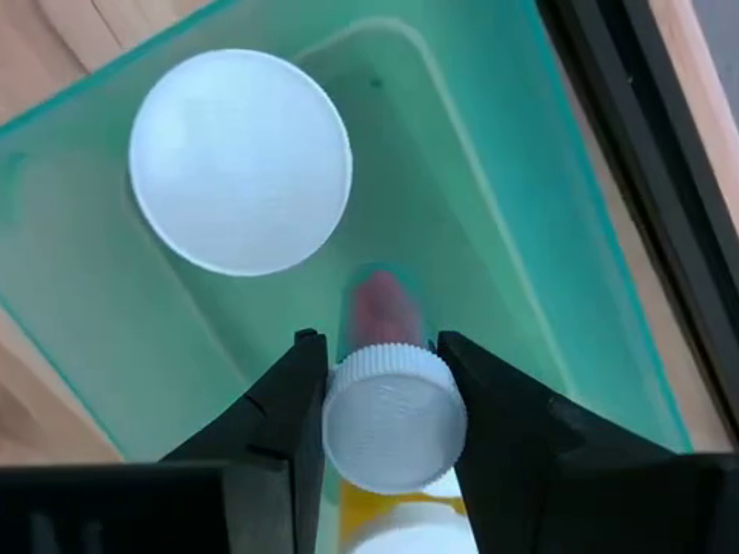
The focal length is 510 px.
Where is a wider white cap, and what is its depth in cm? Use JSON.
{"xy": [391, 408], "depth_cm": 8.6}
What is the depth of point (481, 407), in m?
0.080
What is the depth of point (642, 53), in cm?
14.4
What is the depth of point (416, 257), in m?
0.177
